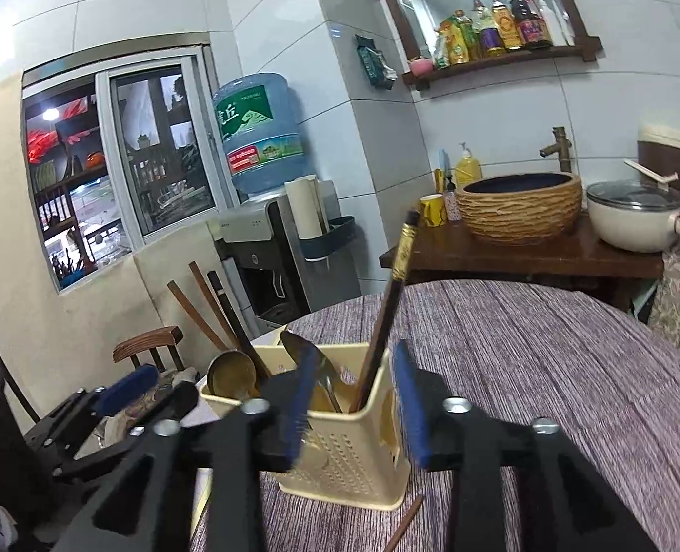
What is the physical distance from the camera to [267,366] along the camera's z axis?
0.260 meters

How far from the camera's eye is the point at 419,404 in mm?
77

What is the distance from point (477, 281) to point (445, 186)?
2.017 feet

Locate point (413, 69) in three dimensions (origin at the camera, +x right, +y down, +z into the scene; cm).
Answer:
(25.7, -75.1, 87.7)

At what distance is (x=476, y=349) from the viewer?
38.5 centimetres

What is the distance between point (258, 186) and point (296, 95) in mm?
351

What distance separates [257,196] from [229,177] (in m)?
0.265

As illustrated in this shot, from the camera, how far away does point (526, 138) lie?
81.2 cm

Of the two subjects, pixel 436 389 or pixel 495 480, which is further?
pixel 436 389

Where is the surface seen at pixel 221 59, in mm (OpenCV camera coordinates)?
(-506, -892, 933)

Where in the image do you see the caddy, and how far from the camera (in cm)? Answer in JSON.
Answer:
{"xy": [349, 445], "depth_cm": 17.0}

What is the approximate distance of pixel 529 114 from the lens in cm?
76.3

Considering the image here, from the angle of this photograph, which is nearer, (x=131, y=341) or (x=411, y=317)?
(x=411, y=317)

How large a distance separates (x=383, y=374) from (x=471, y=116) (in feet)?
3.504

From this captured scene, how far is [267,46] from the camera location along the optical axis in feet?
2.833

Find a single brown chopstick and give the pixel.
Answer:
[393, 540]

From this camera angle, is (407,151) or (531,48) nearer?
(531,48)

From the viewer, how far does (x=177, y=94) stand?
89.5cm

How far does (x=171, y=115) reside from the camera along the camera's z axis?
90.6 cm
